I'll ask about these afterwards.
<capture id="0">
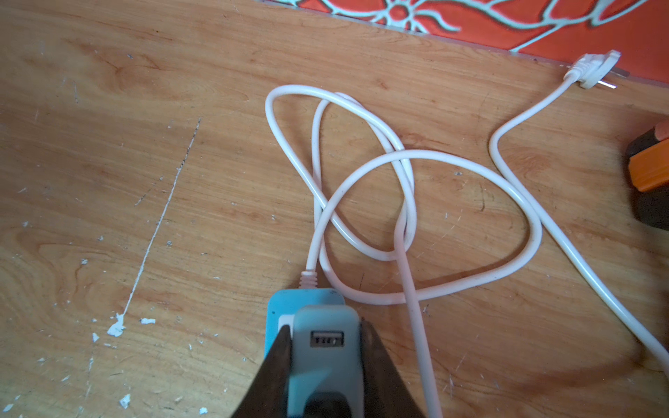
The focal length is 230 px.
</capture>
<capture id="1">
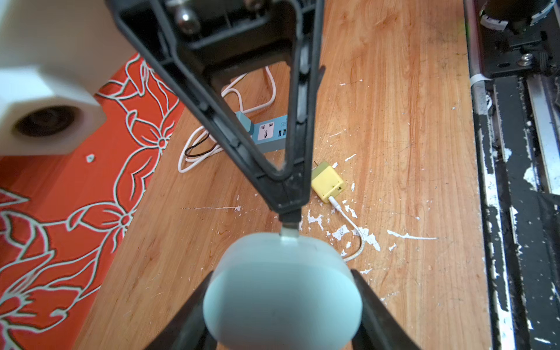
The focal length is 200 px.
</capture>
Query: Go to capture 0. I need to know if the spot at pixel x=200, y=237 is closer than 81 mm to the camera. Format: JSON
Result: {"result": false}
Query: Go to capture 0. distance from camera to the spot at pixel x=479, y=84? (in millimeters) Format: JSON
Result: {"result_mm": 265}
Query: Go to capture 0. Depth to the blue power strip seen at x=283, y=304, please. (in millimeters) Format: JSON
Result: {"result_mm": 144}
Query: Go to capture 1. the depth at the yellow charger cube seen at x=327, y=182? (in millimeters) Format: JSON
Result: {"result_mm": 282}
